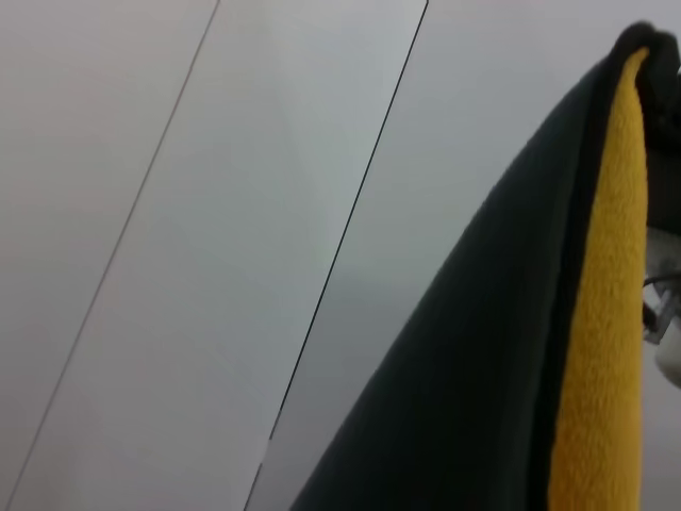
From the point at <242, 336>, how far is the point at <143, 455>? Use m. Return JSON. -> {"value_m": 0.193}
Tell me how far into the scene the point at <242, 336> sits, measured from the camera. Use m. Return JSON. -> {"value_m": 0.772}
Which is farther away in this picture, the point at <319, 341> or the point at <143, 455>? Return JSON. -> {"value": "point at <319, 341>"}
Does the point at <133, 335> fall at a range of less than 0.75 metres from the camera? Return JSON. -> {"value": true}
